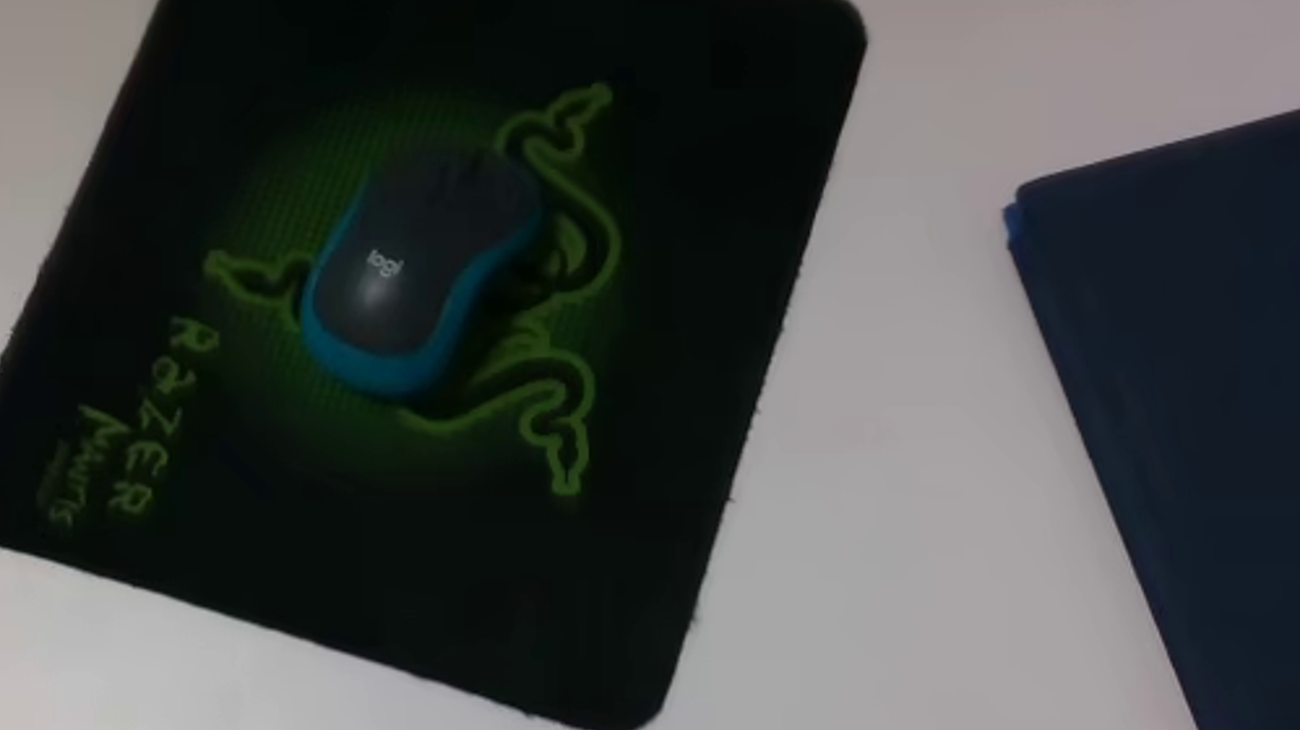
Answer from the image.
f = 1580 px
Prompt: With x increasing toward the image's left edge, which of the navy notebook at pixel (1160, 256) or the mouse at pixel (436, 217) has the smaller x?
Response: the navy notebook

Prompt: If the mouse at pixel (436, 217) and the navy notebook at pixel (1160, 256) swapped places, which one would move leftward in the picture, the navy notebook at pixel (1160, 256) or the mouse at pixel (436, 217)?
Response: the navy notebook

